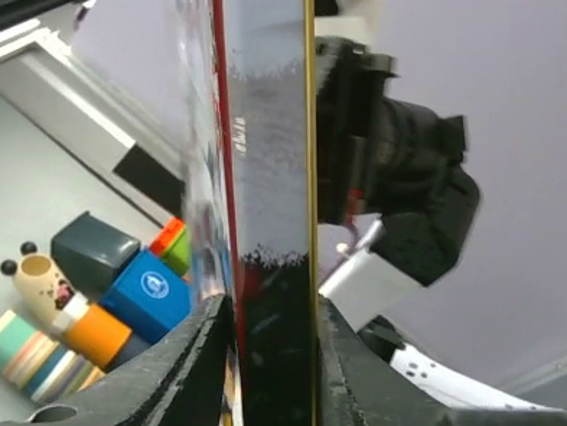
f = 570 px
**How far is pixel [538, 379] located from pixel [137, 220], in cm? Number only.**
231.6

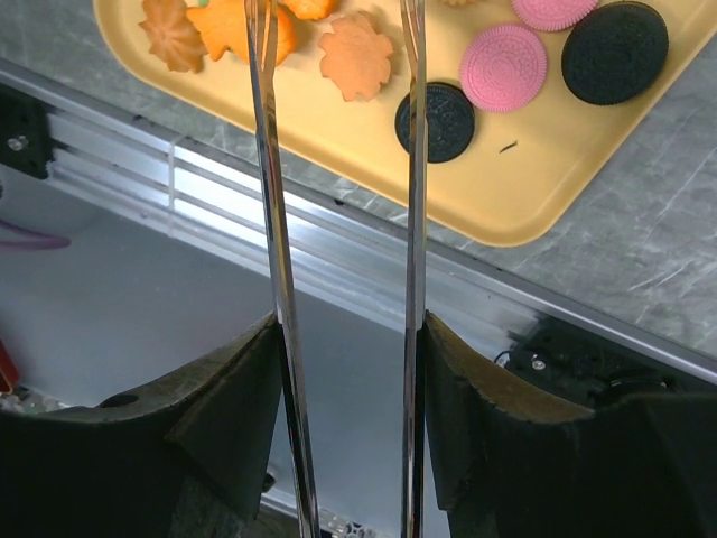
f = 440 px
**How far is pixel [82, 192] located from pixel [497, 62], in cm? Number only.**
34.4

